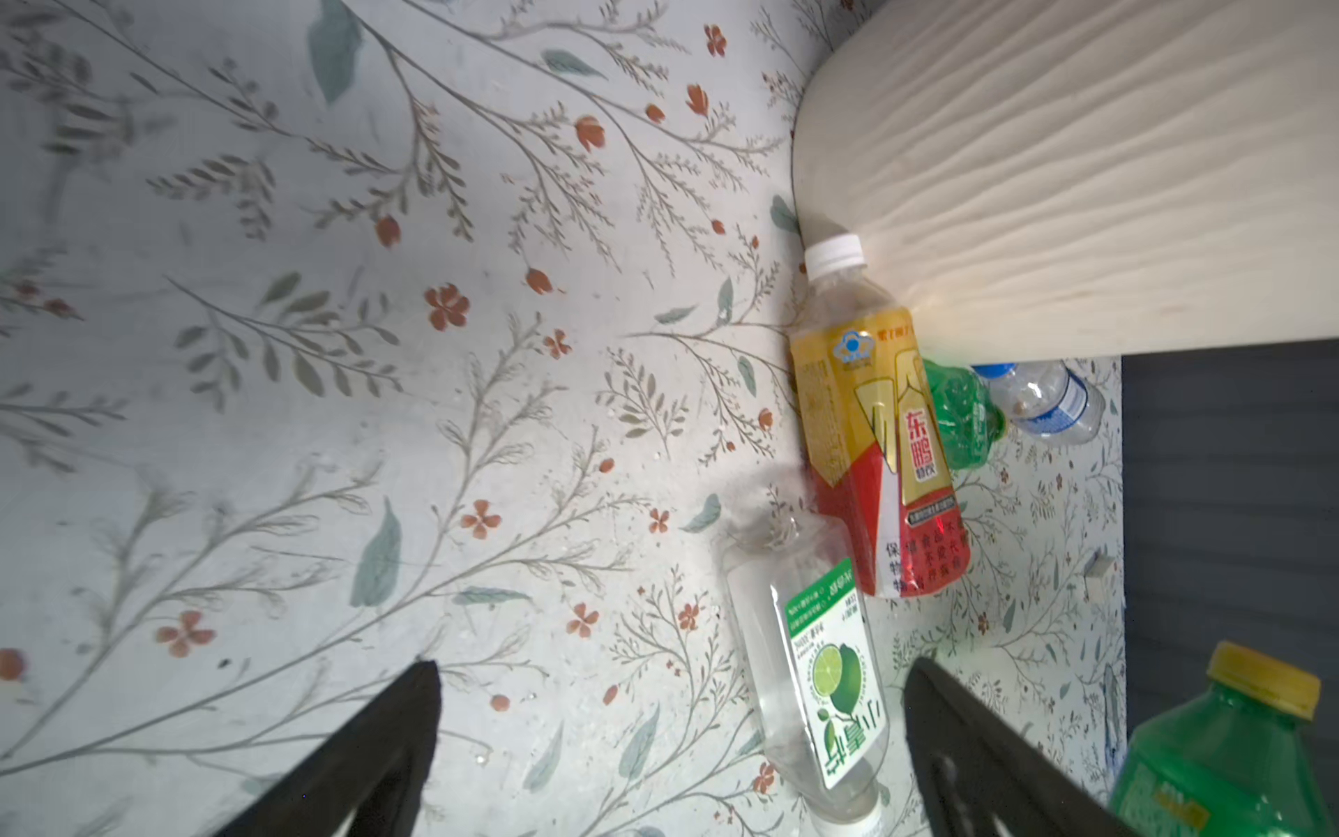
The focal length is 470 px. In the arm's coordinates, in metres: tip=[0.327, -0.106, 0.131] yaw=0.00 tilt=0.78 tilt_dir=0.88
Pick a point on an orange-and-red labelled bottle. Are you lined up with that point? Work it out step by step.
Orange-and-red labelled bottle: pixel (867, 402)
Where the gripper would land if lowered straight down: (511, 581)
Error right in the picture: about 0.160 m
Error up in the picture: about 0.074 m
Picture right, in the arm's axes = (cos(yaw), sin(yaw)) = (cos(0.00), sin(0.00)) = (1.000, 0.000)
Picture up, in the arm's axes = (-sin(yaw), cos(yaw)) = (0.000, 1.000)
Move = error right * picture right + error up * picture up = 0.160 * (1.000, 0.000) + 0.074 * (0.000, 1.000) = (0.160, 0.074) m
New position = tip + move = (0.327, -0.106) + (0.160, 0.074) = (0.487, -0.032) m
Distance to move = sqrt(0.160^2 + 0.074^2) = 0.176 m
Lined up (within 0.02 m)? 0.176 >= 0.02, so no
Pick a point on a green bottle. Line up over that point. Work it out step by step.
Green bottle: pixel (1215, 774)
Where the gripper would land if lowered straight down: (511, 581)
Error right in the picture: about 0.259 m
Error up in the picture: about -0.080 m
Picture right, in the arm's axes = (cos(yaw), sin(yaw)) = (cos(0.00), sin(0.00)) = (1.000, 0.000)
Picture up, in the arm's axes = (-sin(yaw), cos(yaw)) = (0.000, 1.000)
Move = error right * picture right + error up * picture up = 0.259 * (1.000, 0.000) + (-0.080) * (0.000, 1.000) = (0.259, -0.080) m
New position = tip + move = (0.327, -0.106) + (0.259, -0.080) = (0.586, -0.186) m
Distance to move = sqrt(0.259^2 + (-0.080)^2) = 0.271 m
Lined up before the move (within 0.02 m)? 0.271 >= 0.02, so no
